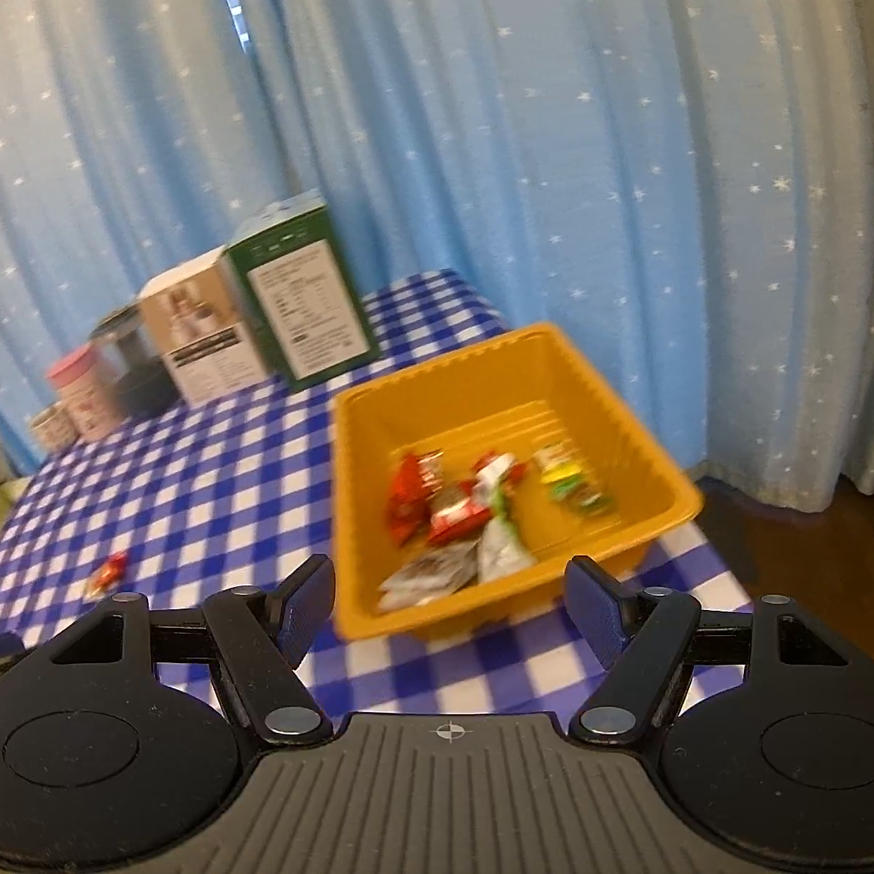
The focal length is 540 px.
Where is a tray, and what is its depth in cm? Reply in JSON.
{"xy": [624, 414], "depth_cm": 35.2}
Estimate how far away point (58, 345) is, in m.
1.005
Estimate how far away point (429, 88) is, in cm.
72.6
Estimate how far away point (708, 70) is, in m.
0.641
